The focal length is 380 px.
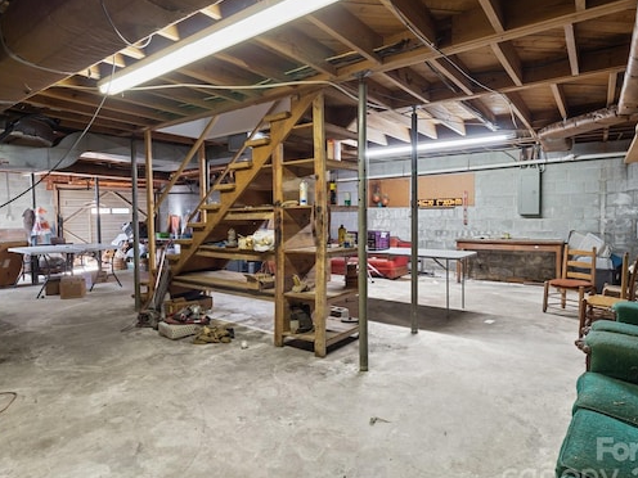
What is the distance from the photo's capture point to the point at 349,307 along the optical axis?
13.9 ft

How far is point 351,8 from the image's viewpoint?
2465 millimetres

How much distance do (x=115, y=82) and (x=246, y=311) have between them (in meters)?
3.20

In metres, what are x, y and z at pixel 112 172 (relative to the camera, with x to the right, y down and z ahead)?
(-4.88, -1.57, 8.93)

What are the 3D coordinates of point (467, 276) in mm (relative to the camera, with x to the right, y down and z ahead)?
(2942, 751, 7507)

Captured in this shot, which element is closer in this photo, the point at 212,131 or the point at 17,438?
the point at 17,438

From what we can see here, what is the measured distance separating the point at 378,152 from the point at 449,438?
5000mm

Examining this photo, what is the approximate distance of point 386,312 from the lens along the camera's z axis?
493 cm

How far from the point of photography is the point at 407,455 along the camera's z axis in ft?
6.49

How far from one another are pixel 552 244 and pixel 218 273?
5.64 meters

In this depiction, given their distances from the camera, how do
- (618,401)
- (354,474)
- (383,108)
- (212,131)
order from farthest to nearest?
(212,131), (383,108), (354,474), (618,401)

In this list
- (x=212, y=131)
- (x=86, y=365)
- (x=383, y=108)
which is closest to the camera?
(x=86, y=365)

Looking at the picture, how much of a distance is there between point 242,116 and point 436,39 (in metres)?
2.57

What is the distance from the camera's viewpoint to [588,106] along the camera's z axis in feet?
15.0

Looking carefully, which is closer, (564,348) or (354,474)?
(354,474)

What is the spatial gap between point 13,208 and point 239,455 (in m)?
11.1

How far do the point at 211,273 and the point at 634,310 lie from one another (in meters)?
4.19

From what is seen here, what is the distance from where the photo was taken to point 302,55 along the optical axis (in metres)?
2.74

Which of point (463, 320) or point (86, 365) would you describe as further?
point (463, 320)

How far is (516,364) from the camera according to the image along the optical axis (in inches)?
125

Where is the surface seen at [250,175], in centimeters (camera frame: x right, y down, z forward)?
(-69, -64, 378)

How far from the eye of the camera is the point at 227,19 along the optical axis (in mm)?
1976

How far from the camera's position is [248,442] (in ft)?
6.89
